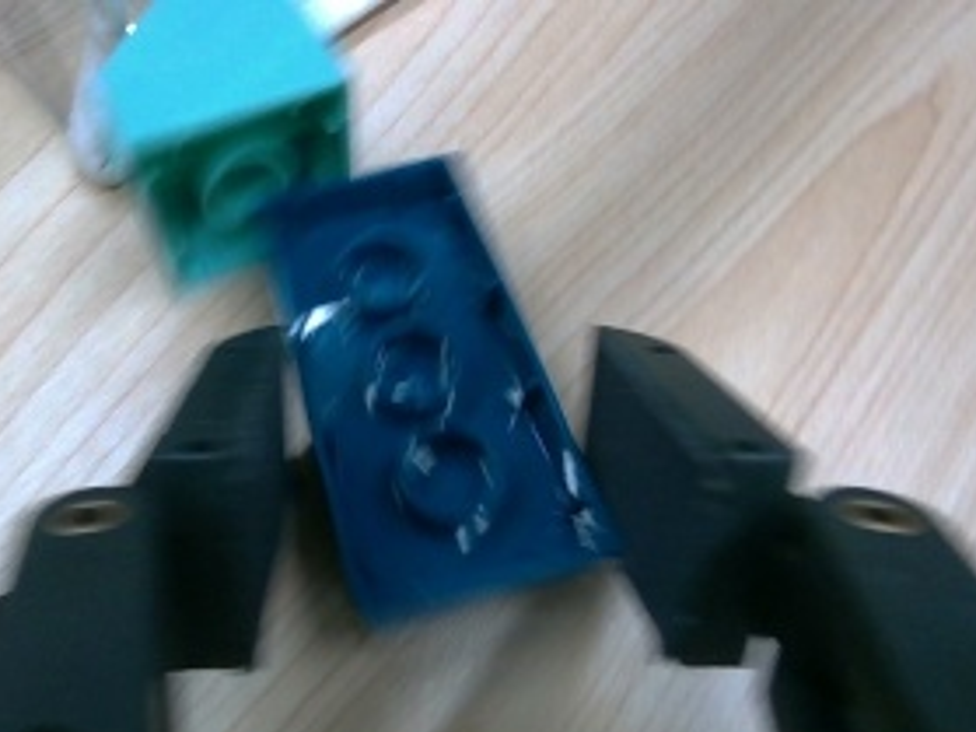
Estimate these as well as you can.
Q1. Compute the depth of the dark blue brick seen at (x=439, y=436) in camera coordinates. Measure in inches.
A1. Roughly 3.8 in.

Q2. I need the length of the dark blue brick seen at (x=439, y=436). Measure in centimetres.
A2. Around 5.7 cm long.

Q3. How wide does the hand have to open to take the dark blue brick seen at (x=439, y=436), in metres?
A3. 0.030 m, roughly.

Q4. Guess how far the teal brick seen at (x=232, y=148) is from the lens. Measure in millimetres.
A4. Close to 97 mm.

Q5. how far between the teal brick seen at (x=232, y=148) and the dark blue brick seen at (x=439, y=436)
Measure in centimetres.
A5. Close to 4.5 cm.

